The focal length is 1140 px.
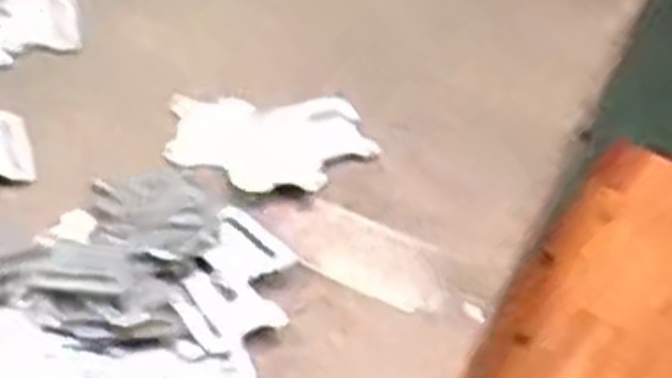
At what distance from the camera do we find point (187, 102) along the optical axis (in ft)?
2.139

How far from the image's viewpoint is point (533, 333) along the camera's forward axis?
784 mm

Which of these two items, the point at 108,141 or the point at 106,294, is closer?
the point at 106,294

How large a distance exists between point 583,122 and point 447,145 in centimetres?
7.5

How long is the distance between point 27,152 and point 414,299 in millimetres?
223

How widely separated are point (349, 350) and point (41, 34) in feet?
0.902

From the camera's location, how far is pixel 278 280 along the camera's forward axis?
1.893 feet

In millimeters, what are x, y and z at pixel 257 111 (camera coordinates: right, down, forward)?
(-45, -44, 654)

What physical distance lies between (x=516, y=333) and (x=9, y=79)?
374 millimetres

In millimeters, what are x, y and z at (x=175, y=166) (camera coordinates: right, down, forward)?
(-87, -12, 613)

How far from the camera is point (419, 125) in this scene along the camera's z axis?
671 millimetres

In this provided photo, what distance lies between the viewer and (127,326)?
53.2 cm

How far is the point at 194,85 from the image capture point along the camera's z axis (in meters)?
0.690

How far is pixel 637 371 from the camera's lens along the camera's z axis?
30.47 inches

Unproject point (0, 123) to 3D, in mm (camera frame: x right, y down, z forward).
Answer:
(-186, -37, 624)

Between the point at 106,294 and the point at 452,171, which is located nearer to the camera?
the point at 106,294

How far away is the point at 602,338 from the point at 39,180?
0.397m

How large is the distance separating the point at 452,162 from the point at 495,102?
0.158 feet

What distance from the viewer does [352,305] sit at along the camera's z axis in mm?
581

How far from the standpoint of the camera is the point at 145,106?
65.0 cm
